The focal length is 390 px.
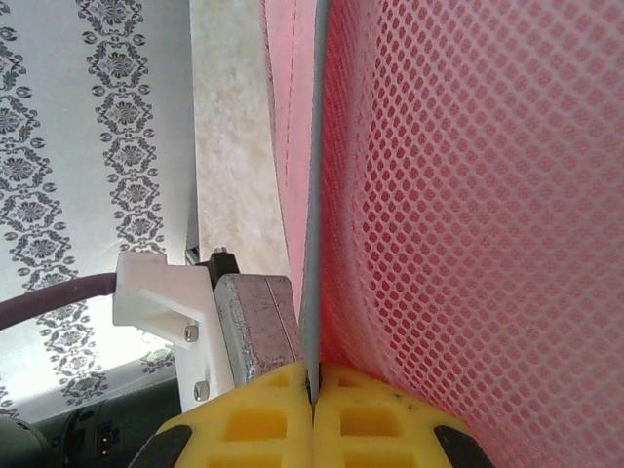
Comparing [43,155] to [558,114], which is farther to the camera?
[43,155]

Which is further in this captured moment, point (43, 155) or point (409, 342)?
point (43, 155)

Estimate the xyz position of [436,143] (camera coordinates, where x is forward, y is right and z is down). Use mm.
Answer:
(71, 23, -17)

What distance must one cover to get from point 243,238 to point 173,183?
0.205 metres

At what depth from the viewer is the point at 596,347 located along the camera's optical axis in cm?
6.3

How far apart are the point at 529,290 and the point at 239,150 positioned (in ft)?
1.273

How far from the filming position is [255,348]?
10.8 cm

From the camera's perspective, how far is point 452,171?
0.229 feet

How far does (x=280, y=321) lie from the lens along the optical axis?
0.118m

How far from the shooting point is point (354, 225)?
0.084 metres

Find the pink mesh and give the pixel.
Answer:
[468, 214]

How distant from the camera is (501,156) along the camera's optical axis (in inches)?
2.60

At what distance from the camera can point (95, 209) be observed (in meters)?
0.547

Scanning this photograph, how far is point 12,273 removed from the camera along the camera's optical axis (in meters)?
0.521

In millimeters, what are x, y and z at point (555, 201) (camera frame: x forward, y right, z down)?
(64, 41, -6)

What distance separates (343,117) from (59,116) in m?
0.513

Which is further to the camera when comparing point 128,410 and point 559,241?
point 128,410

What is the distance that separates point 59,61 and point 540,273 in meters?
0.543
